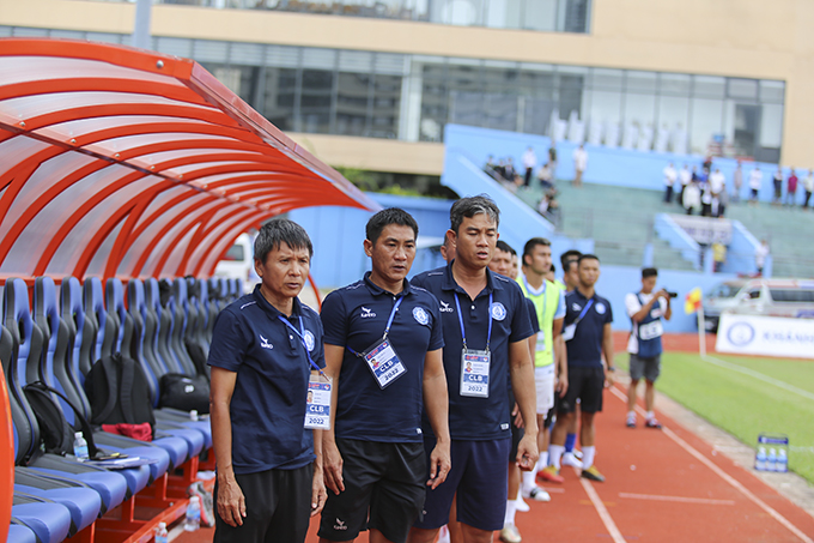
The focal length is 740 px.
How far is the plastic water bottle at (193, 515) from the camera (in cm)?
551.2
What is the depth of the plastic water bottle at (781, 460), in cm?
843.8
